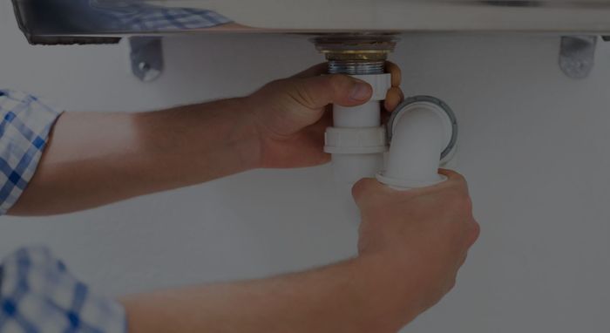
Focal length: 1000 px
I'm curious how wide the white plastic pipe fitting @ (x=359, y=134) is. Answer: My estimate is 2.1 inches.
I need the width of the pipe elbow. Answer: It's about 2.1 inches across.
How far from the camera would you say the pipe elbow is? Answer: Depth: 32.9 inches.
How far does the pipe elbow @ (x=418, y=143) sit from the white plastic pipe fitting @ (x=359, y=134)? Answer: Estimated: 2.4 inches.
